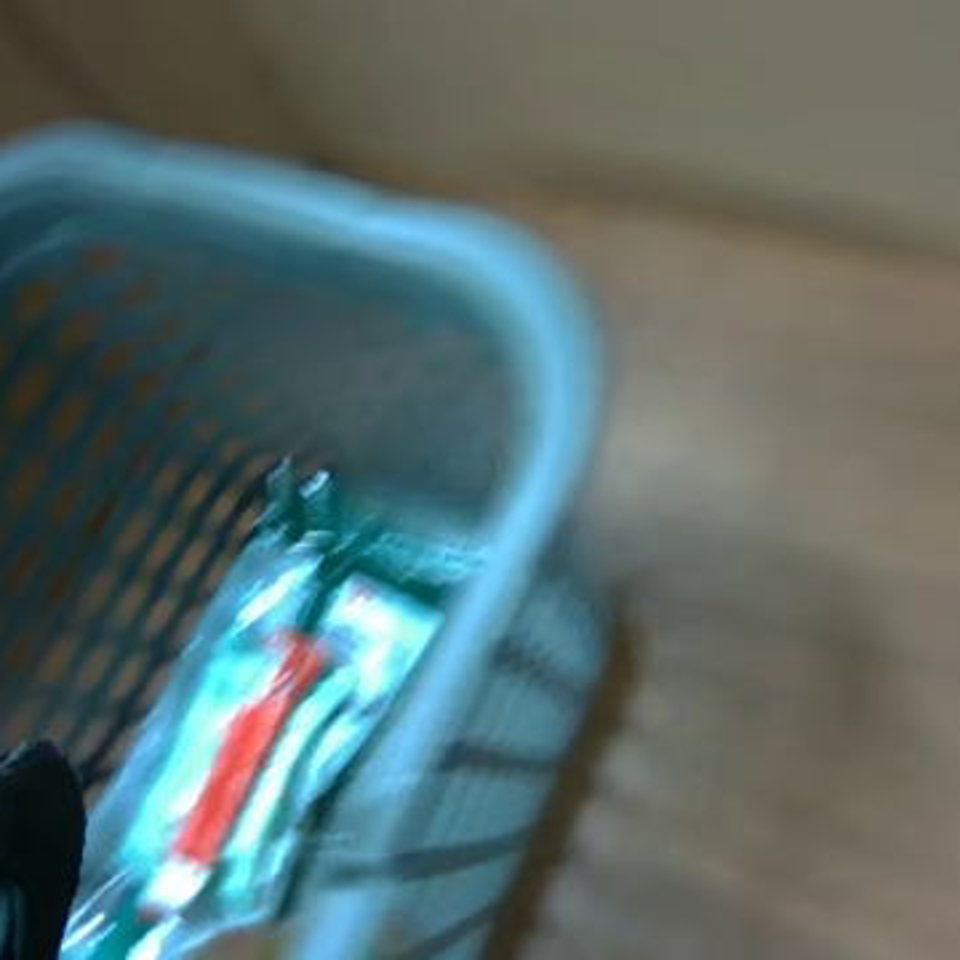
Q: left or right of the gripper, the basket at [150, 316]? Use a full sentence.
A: In the photo, the basket at [150, 316] is found to the left of the gripper.
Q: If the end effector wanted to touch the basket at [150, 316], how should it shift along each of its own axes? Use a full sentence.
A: In gripper coordinates, the offset from the fingertips to the basket at [150, 316] is 202 mm left, 37 mm down and 329 mm forward.
